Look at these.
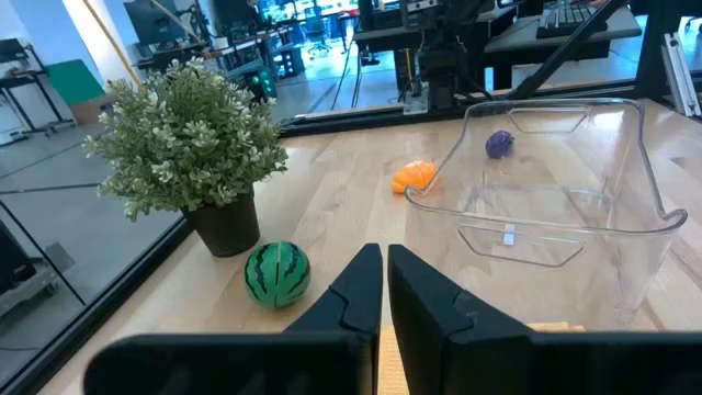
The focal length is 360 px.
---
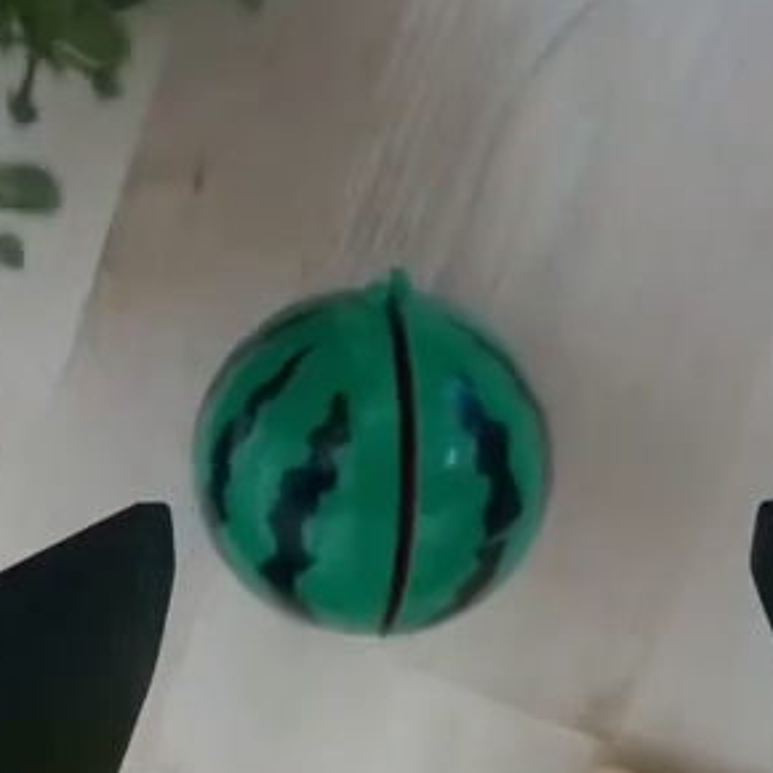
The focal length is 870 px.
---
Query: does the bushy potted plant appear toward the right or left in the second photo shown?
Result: Left.
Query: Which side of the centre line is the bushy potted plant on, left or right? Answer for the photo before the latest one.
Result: Left.
